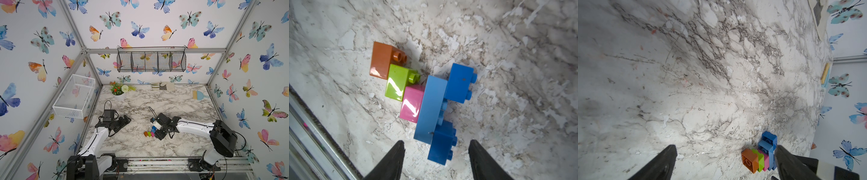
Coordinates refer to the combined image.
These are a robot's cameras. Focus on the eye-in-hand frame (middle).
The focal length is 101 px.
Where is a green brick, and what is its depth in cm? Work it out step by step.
Pixel: (397, 82)
Endpoints: (397, 100), (406, 68)
Apparent span = sqrt((406 - 397)^2 + (100 - 68)^2) = 33 px
Real span: about 3.2 cm
Distance from the camera = focal length * real span / apparent span = 101 * 3.2 / 33 = 9.8 cm
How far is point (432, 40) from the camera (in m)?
0.121
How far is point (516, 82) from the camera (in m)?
0.114
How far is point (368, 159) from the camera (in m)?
0.155
